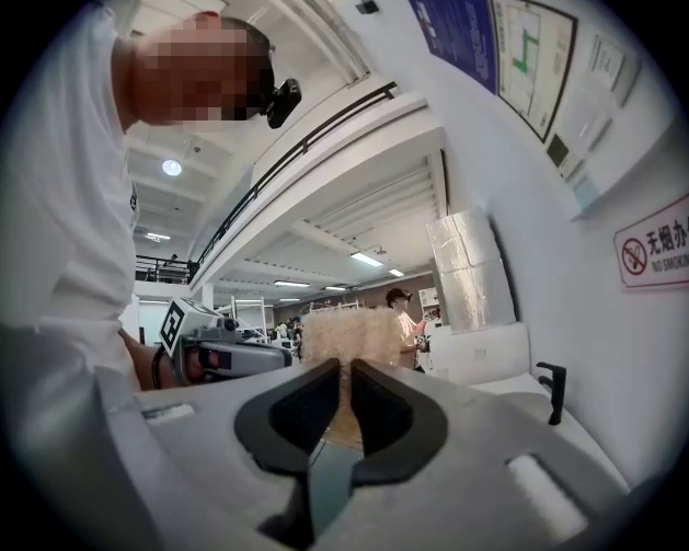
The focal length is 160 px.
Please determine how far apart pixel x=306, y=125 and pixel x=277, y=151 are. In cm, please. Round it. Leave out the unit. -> 80
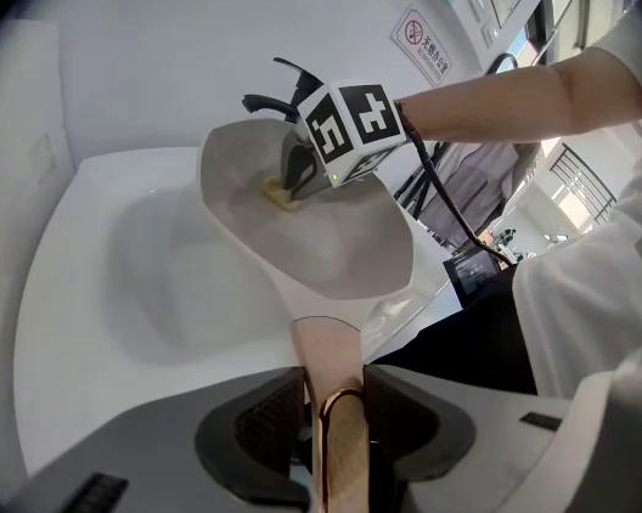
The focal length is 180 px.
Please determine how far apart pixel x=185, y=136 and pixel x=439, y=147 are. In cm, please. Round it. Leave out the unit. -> 78
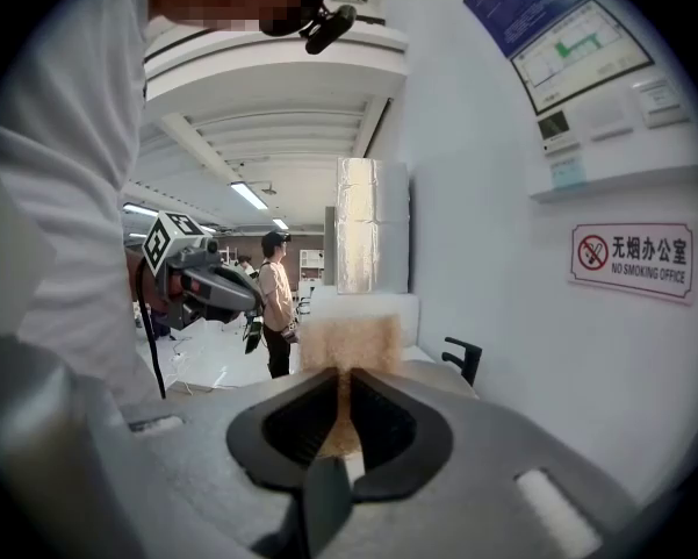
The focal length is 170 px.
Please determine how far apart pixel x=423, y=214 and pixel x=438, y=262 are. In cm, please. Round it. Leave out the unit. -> 26
